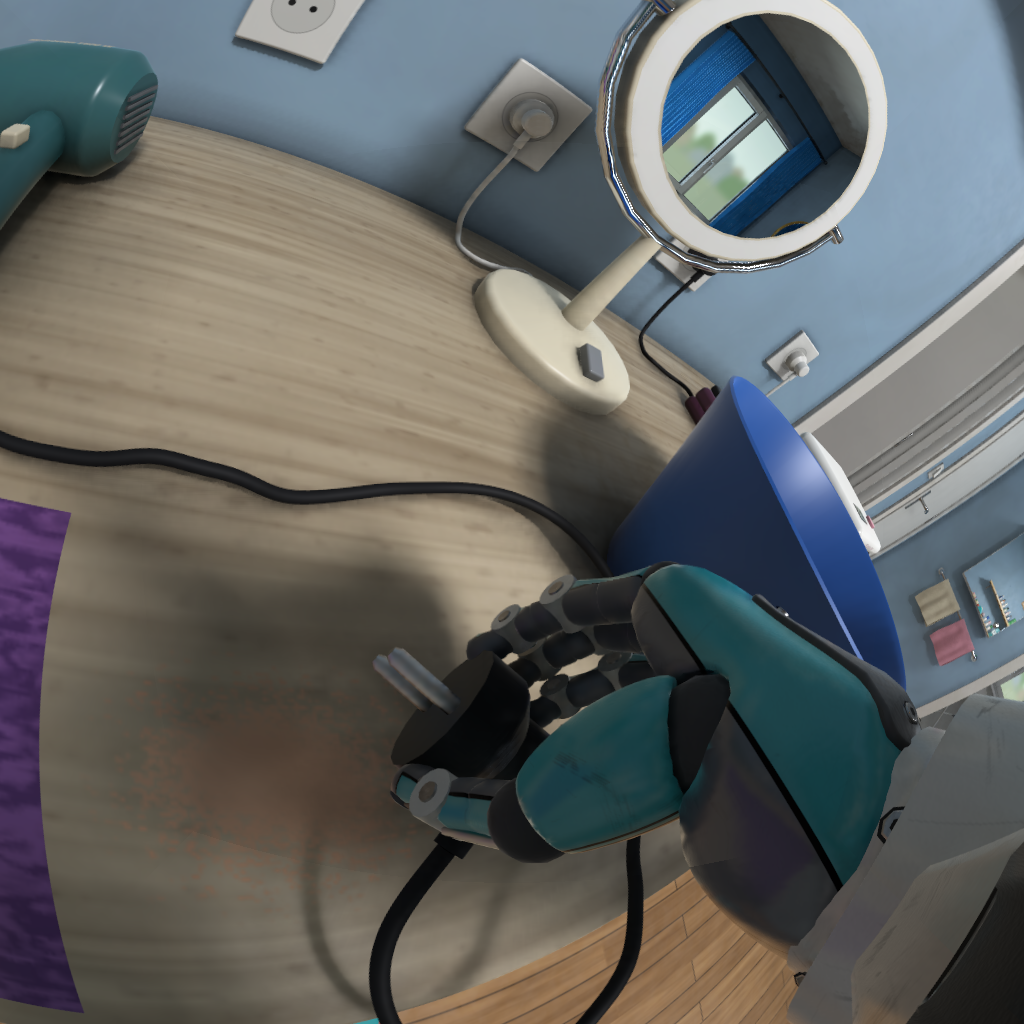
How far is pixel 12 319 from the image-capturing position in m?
0.103

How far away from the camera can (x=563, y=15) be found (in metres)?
0.230

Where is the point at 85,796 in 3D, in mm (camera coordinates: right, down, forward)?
(-111, 74, 71)

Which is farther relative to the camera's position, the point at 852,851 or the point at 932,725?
the point at 932,725

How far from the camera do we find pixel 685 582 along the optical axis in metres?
0.075

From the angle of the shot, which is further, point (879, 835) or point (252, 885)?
point (252, 885)

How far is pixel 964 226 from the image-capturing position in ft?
1.335

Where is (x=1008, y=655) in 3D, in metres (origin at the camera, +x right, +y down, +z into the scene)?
(2.848, 0.823, 1.530)

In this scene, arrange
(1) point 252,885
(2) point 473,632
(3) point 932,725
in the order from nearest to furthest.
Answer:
(1) point 252,885 → (2) point 473,632 → (3) point 932,725

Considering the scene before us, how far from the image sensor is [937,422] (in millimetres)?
1151

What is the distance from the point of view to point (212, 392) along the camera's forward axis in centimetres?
15.8

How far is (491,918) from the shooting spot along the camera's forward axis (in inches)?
4.64

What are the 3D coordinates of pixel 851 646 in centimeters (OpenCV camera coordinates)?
(12.1, 4.8, 13.3)

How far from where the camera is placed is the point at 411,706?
0.487 ft

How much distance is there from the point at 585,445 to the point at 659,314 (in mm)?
306

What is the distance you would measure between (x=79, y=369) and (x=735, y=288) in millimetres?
659

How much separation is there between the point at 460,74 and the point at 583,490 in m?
0.361

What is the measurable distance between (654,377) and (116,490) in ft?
1.627

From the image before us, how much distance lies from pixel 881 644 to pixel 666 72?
0.366 meters

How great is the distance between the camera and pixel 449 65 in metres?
0.262

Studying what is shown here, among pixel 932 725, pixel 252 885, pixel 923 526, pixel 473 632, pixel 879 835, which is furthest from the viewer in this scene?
pixel 932 725

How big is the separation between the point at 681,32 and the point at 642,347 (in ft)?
1.239

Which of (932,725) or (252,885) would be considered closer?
(252,885)
